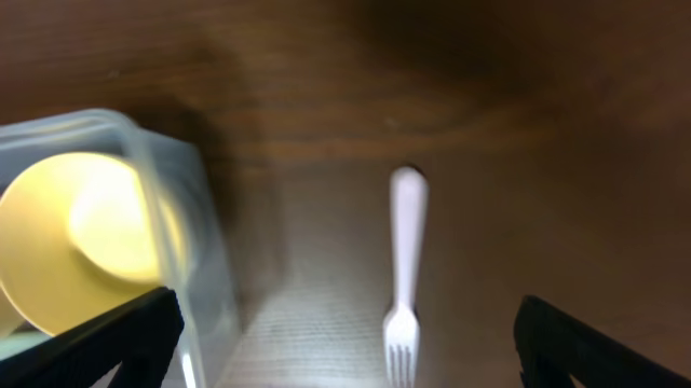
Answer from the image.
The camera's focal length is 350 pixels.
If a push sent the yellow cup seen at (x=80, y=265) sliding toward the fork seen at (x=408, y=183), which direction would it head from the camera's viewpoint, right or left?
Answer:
right
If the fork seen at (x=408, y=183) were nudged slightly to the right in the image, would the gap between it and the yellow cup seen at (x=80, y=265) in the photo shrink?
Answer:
no
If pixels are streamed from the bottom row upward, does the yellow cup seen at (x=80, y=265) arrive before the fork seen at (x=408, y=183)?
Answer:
yes
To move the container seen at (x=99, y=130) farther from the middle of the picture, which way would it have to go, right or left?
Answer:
left
